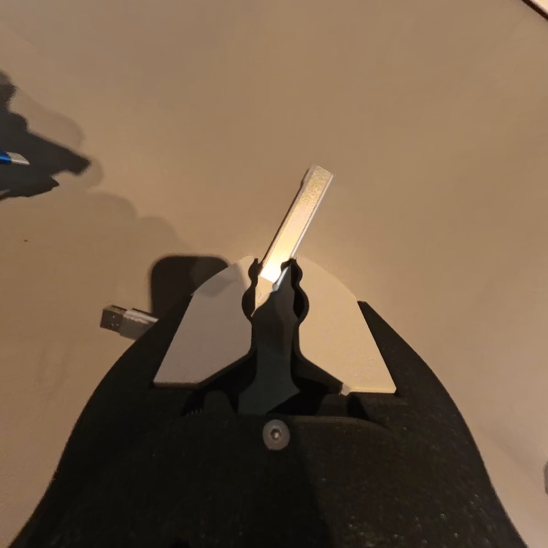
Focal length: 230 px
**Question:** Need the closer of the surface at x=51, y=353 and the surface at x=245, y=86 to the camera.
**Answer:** The surface at x=51, y=353

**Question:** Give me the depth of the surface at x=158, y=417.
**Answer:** About 5.6 cm

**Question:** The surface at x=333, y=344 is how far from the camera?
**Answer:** About 7.6 cm

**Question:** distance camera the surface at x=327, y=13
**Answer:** About 17.4 cm

